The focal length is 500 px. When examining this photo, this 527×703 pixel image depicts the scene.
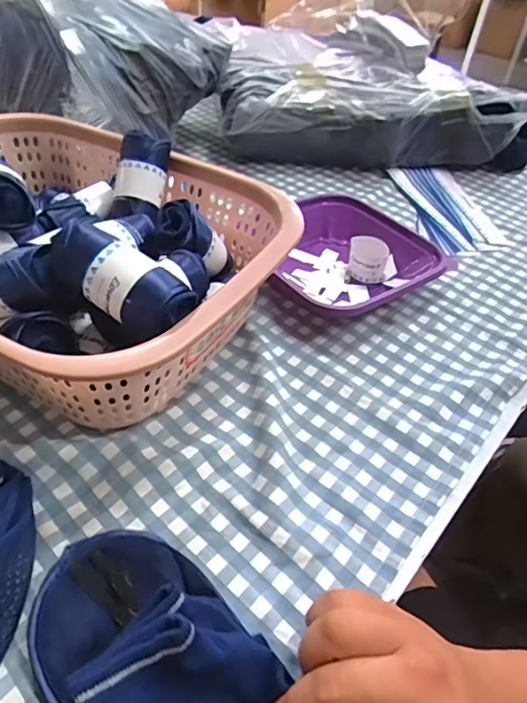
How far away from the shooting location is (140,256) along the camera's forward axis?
0.33m

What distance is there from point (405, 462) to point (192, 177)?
0.32 metres

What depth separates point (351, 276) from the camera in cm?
53.9

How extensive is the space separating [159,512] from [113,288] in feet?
0.49

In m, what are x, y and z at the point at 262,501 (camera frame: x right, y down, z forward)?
(-0.001, 0.101, 0.334)

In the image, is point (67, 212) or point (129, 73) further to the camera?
point (129, 73)

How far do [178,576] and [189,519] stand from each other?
0.04 meters

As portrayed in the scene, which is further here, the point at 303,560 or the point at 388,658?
the point at 303,560

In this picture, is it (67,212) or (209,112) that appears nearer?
(67,212)

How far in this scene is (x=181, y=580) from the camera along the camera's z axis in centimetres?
28.6

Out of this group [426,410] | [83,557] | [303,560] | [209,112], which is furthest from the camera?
[209,112]

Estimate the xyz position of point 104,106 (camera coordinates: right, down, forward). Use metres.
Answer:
(-0.183, -0.282, 0.571)

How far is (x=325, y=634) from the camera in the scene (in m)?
0.23

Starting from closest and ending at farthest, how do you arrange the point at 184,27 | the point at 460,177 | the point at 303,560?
1. the point at 303,560
2. the point at 184,27
3. the point at 460,177

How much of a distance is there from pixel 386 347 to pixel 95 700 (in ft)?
1.15

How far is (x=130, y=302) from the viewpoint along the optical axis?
0.997 feet

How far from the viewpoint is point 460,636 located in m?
1.04

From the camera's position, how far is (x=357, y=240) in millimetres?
531

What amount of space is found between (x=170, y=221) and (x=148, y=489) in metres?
0.21

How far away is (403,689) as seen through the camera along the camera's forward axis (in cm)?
21.6

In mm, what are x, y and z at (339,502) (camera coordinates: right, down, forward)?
(53, 105, 344)

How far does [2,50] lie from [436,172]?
593 millimetres

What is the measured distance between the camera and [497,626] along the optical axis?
101.4 cm
